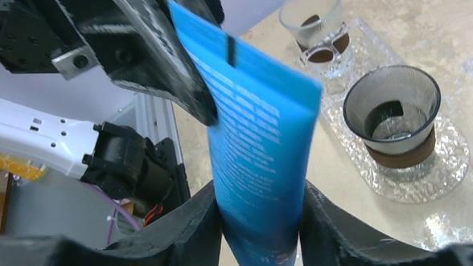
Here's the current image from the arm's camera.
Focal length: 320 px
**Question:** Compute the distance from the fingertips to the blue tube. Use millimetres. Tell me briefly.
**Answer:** I'd put it at 91mm.

